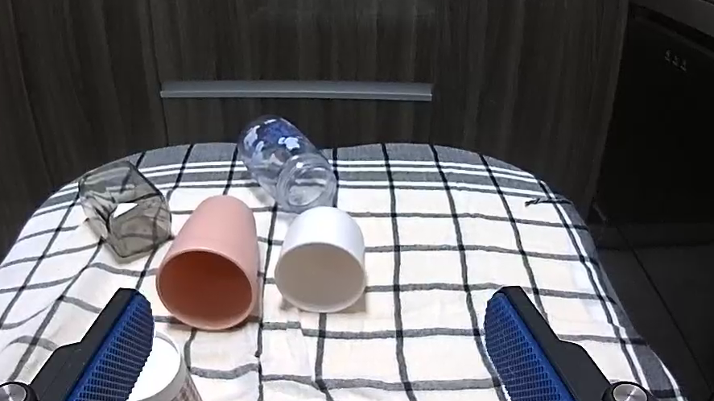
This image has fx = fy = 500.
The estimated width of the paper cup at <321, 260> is sixty-one millimetres.
